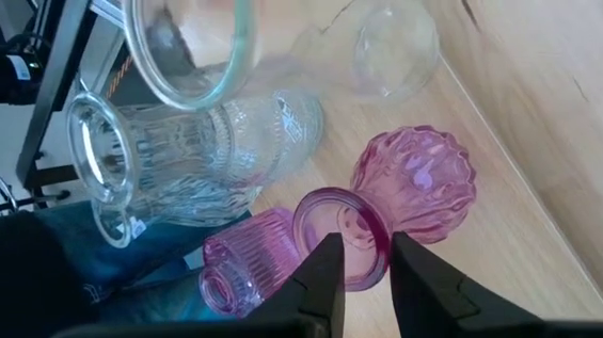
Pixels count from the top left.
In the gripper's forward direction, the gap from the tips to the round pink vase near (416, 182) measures 1 inch.
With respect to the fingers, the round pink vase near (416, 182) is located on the right.
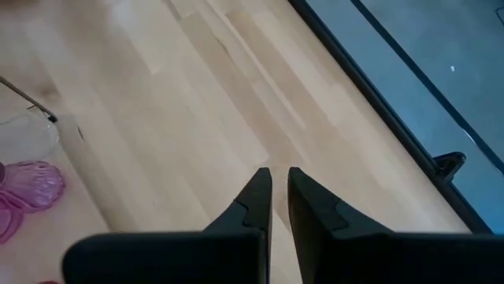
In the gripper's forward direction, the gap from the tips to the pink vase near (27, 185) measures 5 inches.
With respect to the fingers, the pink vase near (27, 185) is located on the left.
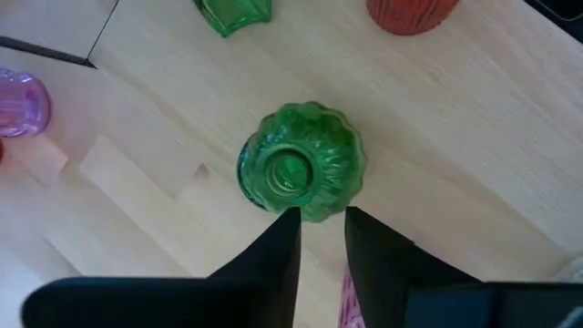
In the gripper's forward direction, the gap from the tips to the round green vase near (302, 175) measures 1 inch.
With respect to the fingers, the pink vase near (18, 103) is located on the left.
